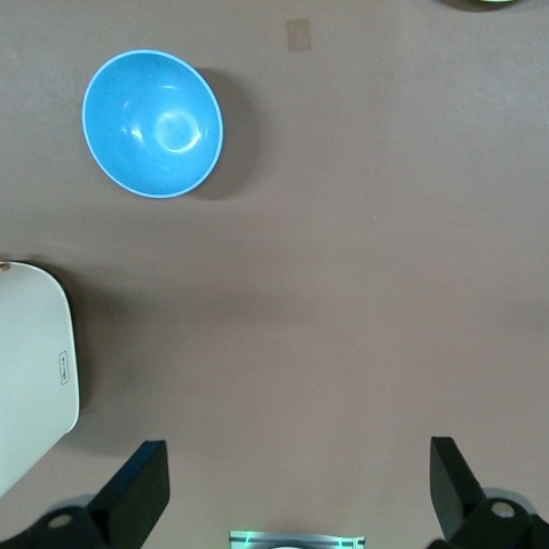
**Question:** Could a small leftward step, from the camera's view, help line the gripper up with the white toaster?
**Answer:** yes

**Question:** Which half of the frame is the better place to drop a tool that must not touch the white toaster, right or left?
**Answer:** right

